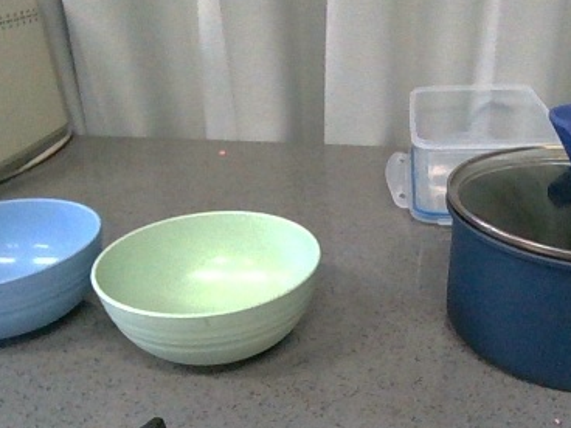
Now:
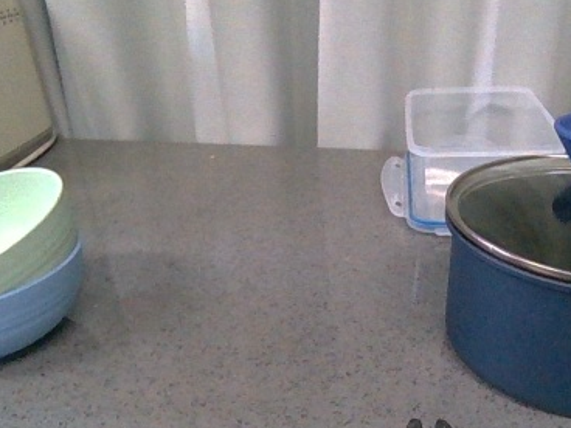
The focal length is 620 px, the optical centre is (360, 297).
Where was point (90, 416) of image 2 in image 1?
[111, 387]
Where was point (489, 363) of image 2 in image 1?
[487, 340]
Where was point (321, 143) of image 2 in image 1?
[328, 140]
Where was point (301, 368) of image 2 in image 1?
[309, 345]
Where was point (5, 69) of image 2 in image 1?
[24, 67]
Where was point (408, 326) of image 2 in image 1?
[411, 308]
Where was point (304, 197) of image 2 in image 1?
[312, 191]
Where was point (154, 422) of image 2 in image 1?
[171, 393]
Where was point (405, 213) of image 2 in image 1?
[409, 204]
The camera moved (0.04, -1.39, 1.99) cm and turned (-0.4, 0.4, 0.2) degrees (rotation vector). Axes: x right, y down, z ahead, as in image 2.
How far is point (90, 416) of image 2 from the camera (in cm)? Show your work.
Match in image 1: (111, 387)
Lens distortion: small
Without the rotation = (111, 387) rotated by (0.4, -0.4, -0.2) degrees = (107, 384)
Parallax in y = 384 − 416 = -32 px
Pixels from centre = 384 − 297 = 87 px
Depth = (focal length × move down − pixels from centre × move ahead) / parallax = (620 × (-1.39) − 87 × 1.99) / (-32) = (-861.8 − 173.13) / (-32) = -1034.93 / (-32) = 32.3 cm
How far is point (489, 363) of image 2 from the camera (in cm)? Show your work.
Match in image 1: (487, 340)
Lens distortion: small
Without the rotation = (487, 340) rotated by (0.4, -0.4, -0.2) degrees = (483, 335)
Parallax in y = 335 − 363 = -28 px
Pixels from centre = 335 − 297 = 38 px
Depth = (focal length × move down − pixels from centre × move ahead) / parallax = (620 × (-1.39) − 38 × 1.99) / (-28) = (-861.8 − 75.62) / (-28) = -937.42 / (-28) = 33.5 cm
